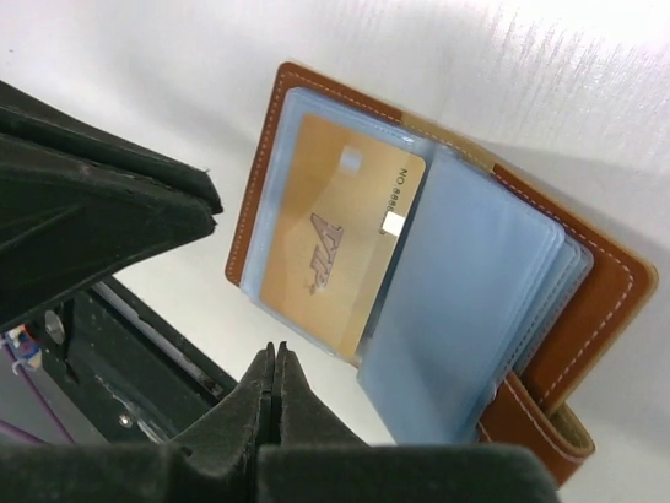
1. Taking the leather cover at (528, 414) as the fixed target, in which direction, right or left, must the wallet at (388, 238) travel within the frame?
right
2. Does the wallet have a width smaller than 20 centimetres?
yes
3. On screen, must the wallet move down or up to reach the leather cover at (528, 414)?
down
